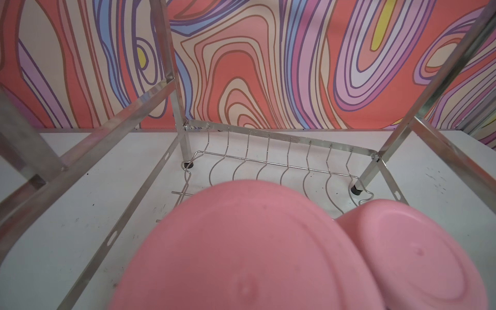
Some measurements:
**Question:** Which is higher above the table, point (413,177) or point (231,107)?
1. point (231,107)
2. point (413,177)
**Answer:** 1

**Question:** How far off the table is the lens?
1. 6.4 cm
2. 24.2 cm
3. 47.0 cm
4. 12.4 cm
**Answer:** 2

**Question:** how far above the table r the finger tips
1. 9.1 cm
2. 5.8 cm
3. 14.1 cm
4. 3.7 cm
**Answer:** 3

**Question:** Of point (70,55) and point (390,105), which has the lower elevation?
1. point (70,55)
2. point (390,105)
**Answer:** 2

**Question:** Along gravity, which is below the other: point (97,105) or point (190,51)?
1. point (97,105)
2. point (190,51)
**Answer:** 1

